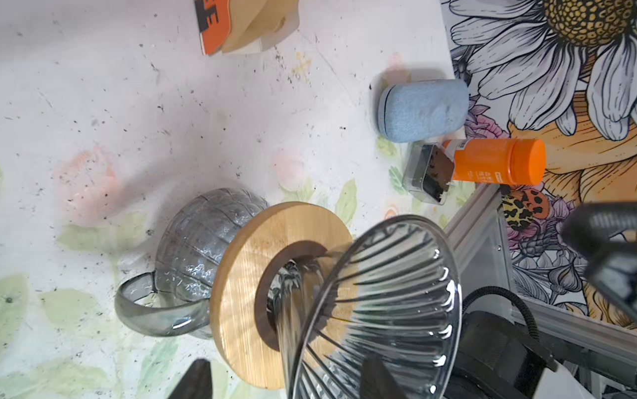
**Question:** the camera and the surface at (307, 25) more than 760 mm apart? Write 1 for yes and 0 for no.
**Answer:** 0

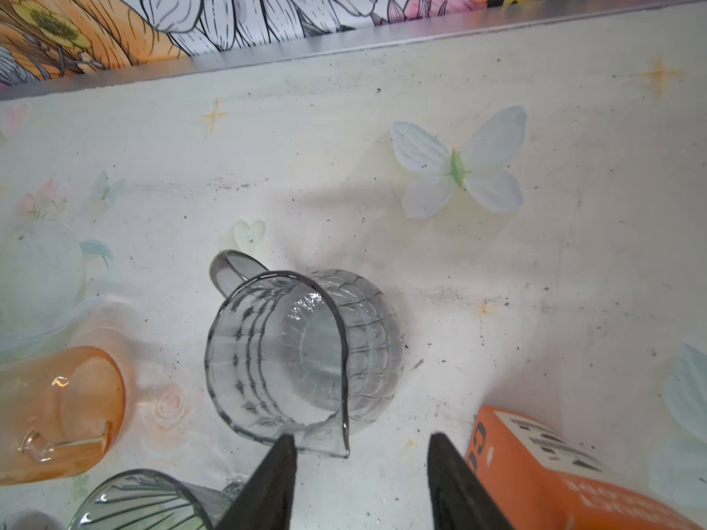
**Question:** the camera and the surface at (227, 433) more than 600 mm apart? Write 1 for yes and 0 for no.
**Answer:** 0

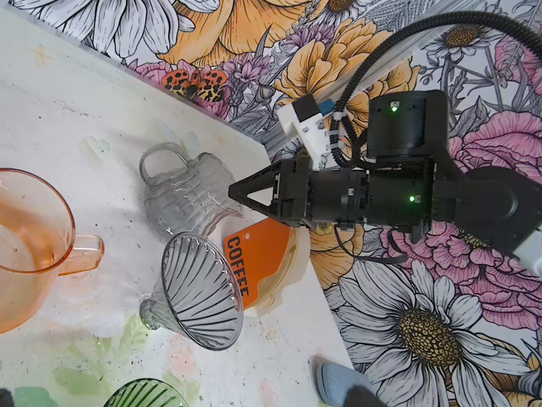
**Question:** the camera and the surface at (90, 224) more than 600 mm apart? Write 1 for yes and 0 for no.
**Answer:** 0

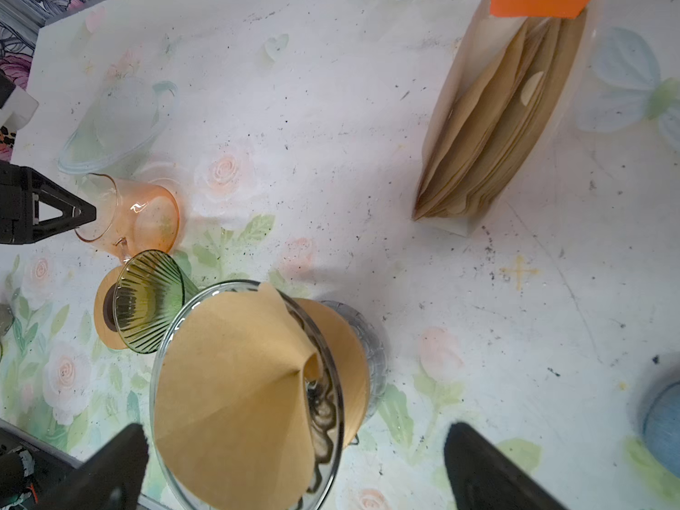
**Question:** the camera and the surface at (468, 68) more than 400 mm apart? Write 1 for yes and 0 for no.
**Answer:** 0

